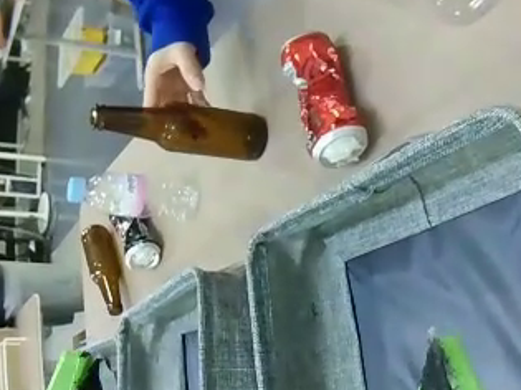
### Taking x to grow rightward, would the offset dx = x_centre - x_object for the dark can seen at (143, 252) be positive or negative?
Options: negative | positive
positive

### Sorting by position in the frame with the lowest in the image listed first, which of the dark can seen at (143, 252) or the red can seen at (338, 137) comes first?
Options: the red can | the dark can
the dark can

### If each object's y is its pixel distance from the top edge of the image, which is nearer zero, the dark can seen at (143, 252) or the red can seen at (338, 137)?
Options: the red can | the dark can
the red can

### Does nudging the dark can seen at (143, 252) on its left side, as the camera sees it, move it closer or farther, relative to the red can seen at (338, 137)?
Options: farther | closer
closer

